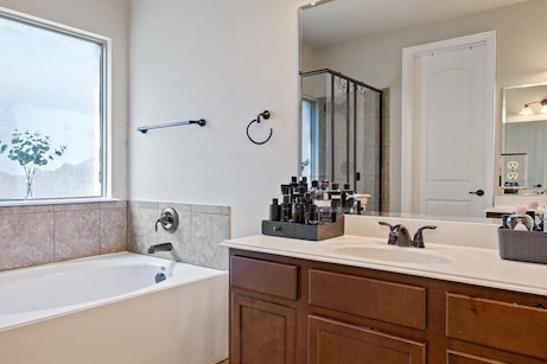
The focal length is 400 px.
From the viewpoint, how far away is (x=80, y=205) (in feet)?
9.18

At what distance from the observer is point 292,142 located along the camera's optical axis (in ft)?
7.40

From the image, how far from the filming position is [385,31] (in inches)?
78.2

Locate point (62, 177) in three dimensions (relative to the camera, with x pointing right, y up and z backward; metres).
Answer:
(-1.54, 0.03, -2.79)

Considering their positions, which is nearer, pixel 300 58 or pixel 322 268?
pixel 322 268

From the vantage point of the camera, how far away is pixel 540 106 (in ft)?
5.44

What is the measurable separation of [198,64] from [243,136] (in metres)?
0.64

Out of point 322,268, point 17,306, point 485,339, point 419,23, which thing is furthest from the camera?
point 17,306

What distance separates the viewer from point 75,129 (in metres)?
2.87

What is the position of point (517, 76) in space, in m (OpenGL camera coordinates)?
(0.98, 0.43, -1.69)

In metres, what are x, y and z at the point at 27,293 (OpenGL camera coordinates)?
(-1.49, -0.68, -2.32)

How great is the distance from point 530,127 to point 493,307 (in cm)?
84

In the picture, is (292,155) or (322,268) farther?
(292,155)

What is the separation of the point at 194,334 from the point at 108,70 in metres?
2.07

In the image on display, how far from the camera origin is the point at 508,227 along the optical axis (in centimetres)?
158

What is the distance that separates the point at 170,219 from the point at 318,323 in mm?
1553

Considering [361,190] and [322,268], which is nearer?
[322,268]

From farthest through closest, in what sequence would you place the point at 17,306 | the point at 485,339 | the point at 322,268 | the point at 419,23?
the point at 17,306
the point at 419,23
the point at 322,268
the point at 485,339

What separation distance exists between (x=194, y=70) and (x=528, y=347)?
7.55 feet

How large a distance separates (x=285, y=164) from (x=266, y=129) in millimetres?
244

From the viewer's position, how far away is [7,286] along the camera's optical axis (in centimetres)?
222

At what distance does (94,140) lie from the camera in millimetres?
3005

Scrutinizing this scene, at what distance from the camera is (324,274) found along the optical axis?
155 centimetres
